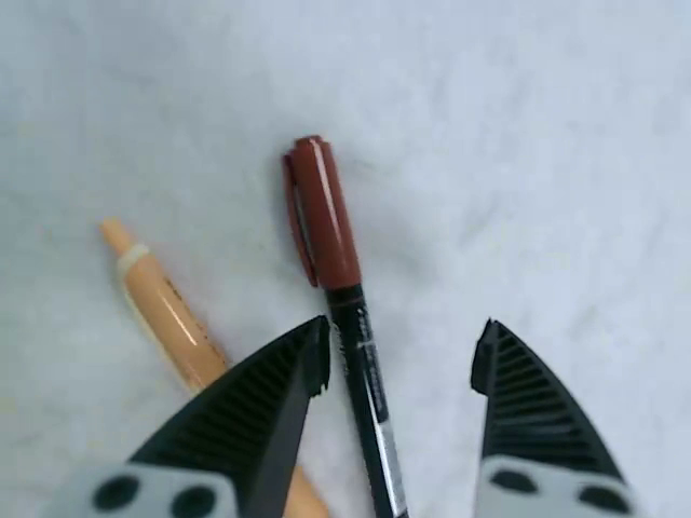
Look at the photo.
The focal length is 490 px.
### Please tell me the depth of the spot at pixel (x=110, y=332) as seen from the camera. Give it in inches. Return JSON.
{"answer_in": 5.8}

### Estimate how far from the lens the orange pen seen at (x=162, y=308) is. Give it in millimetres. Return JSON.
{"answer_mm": 140}

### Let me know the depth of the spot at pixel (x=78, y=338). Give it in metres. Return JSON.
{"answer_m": 0.145}

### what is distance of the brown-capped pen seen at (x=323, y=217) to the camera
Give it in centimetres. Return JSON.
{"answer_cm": 13.8}

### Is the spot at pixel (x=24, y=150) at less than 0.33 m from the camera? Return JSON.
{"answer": true}

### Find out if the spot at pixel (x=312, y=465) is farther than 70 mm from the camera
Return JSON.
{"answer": true}

